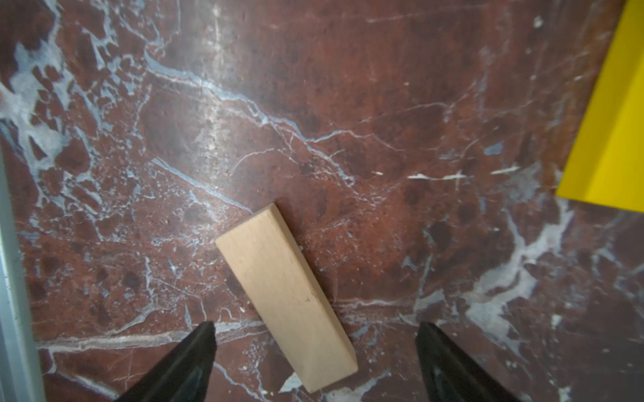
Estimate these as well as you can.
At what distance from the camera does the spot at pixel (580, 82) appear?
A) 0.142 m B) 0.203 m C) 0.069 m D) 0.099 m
D
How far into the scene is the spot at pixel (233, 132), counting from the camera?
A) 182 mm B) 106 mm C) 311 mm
B
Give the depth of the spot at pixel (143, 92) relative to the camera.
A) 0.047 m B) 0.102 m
B
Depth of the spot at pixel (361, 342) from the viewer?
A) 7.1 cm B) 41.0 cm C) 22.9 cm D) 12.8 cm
D
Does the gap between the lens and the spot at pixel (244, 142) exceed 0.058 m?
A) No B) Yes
B
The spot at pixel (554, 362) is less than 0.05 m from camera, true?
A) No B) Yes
A
